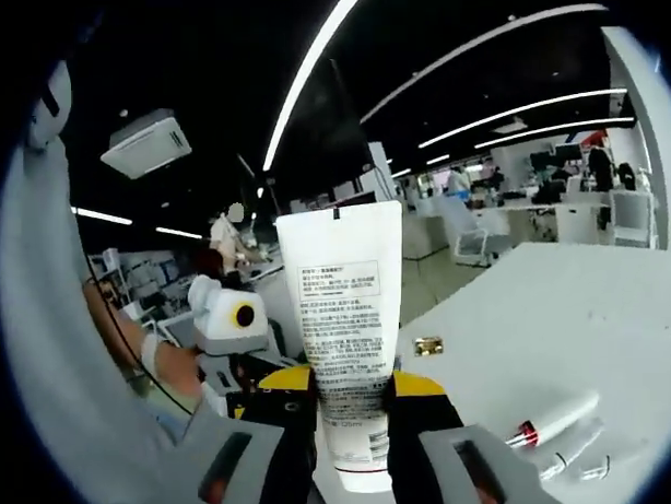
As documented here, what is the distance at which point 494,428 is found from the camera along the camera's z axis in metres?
0.19

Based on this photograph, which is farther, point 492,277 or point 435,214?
point 435,214

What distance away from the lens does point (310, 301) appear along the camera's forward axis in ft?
0.29

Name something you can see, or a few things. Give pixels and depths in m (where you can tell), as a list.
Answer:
- vials (566, 454)
- red-banded tube (551, 422)
- large white tube (340, 318): 0.089 m

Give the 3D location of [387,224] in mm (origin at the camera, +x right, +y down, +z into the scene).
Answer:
(19, -10, 84)

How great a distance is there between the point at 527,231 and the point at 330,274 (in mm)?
3521

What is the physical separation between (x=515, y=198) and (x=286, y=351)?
10.552 ft

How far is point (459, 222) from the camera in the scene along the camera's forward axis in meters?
1.92

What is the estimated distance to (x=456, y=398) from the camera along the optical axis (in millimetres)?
282

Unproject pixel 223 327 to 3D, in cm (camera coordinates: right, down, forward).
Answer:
(-10.6, 6.8, 19.0)

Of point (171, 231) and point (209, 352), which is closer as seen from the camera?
point (209, 352)

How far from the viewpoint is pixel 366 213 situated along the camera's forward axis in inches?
3.28

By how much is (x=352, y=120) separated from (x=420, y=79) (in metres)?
3.02

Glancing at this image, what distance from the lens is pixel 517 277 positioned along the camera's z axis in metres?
0.58

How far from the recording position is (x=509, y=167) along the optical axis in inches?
152.05

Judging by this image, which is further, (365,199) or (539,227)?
(539,227)

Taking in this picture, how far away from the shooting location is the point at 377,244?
3.36 inches

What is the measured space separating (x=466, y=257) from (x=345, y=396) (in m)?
2.03
